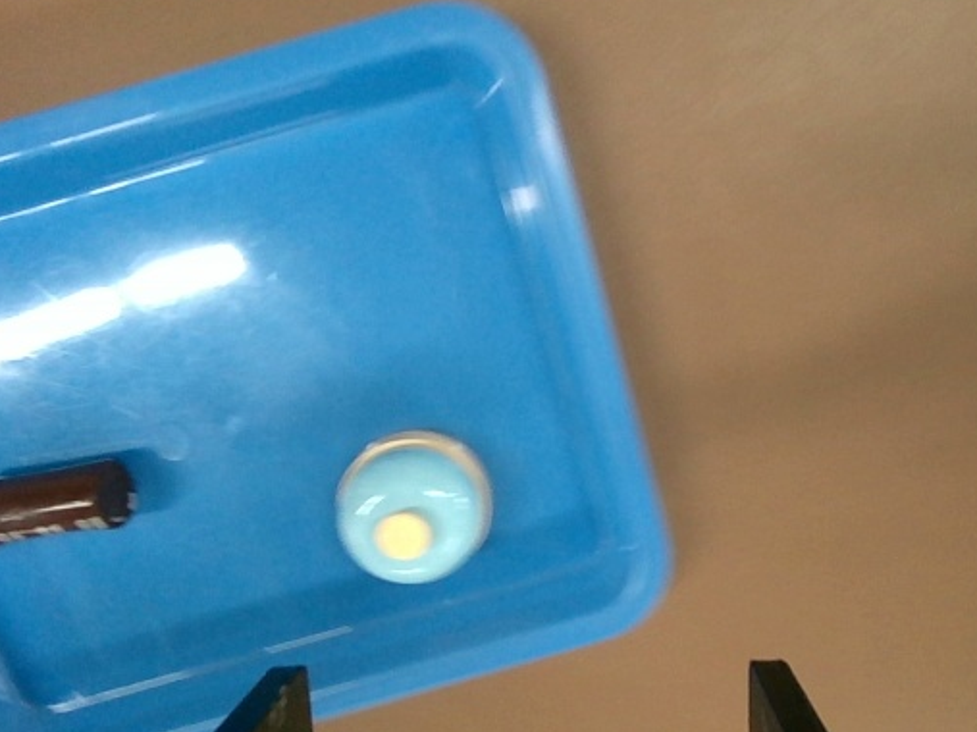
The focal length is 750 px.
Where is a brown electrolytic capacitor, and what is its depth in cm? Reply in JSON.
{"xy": [87, 497], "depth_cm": 29.3}
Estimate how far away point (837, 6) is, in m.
0.302
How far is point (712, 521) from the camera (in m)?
0.350
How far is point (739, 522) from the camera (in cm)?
35.1
